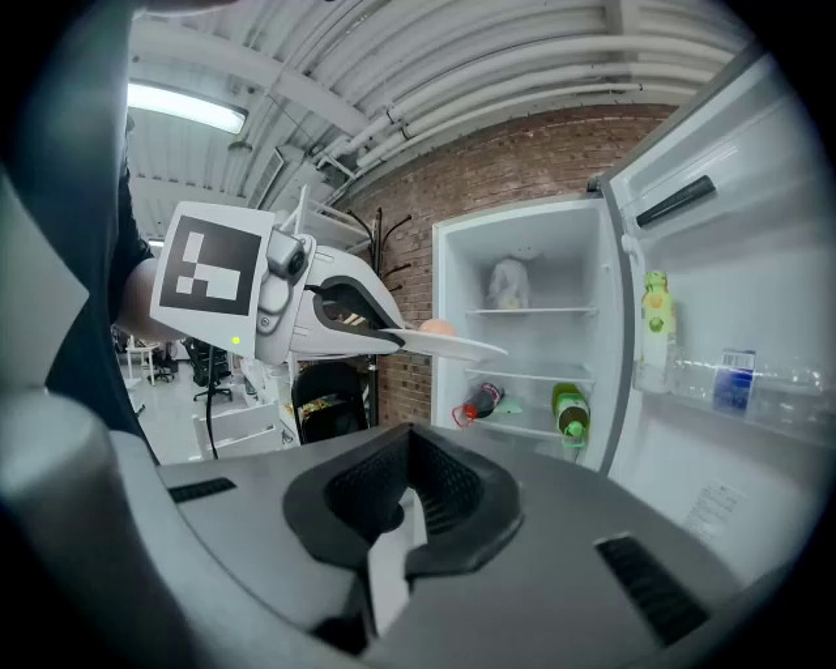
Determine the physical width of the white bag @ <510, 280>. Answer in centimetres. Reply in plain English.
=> The white bag @ <510, 280> is roughly 14.1 centimetres across.
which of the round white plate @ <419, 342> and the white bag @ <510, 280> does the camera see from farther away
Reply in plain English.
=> Of the round white plate @ <419, 342> and the white bag @ <510, 280>, the more remote from the camera is the white bag.
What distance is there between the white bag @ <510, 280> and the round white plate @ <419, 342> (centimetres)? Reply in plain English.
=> The Euclidean distance from the white bag @ <510, 280> to the round white plate @ <419, 342> measures 60.6 centimetres.
